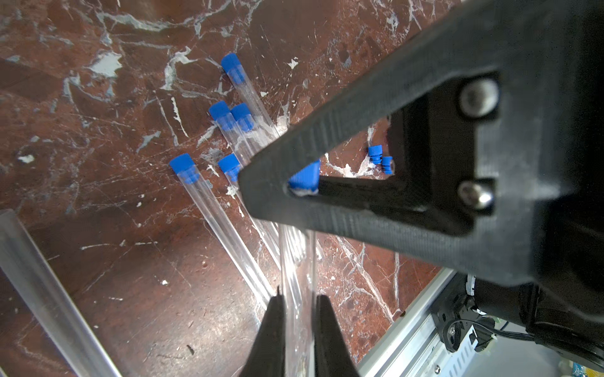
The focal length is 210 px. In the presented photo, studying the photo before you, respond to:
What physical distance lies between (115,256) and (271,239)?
4.53 inches

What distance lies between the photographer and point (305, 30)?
0.777 feet

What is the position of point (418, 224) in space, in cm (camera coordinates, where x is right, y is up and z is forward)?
(3.4, -1.0, 6.0)

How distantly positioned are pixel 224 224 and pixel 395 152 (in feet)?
0.483

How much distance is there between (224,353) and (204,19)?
10.73 inches

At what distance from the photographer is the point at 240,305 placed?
0.184 meters

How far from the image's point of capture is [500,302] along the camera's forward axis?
11.13 inches

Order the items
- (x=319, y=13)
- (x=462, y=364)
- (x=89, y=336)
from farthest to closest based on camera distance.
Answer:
1. (x=462, y=364)
2. (x=319, y=13)
3. (x=89, y=336)

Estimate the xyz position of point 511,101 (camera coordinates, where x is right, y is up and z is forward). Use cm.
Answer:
(4.2, 1.6, 4.2)

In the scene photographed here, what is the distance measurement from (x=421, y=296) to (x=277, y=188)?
314mm

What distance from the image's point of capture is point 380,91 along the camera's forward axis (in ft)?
0.162

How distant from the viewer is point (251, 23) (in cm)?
20.9

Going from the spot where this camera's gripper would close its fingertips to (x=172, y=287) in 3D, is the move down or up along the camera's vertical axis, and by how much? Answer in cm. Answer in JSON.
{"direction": "down", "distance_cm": 2.2}

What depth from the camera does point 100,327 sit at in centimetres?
14.4

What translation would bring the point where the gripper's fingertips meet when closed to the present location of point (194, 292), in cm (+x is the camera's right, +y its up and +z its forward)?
(-8.5, -2.8, 7.5)

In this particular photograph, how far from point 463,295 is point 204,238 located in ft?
1.192

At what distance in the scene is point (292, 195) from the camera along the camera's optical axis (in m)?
0.065

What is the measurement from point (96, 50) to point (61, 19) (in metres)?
0.025

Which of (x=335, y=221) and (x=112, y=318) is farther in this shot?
(x=112, y=318)

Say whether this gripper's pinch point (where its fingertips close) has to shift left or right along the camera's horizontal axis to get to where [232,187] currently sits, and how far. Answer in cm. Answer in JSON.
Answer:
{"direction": "left", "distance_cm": 6.1}

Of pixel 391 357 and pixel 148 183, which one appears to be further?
pixel 391 357

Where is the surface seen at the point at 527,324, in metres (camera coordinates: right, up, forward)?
(0.274, -0.155, 0.255)

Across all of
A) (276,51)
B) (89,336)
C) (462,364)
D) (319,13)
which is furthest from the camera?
(462,364)

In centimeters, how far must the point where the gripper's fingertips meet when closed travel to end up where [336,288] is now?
14.8

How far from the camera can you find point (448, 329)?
287 millimetres

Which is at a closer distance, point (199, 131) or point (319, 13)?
point (199, 131)

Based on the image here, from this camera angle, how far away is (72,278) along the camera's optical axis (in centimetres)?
14.0
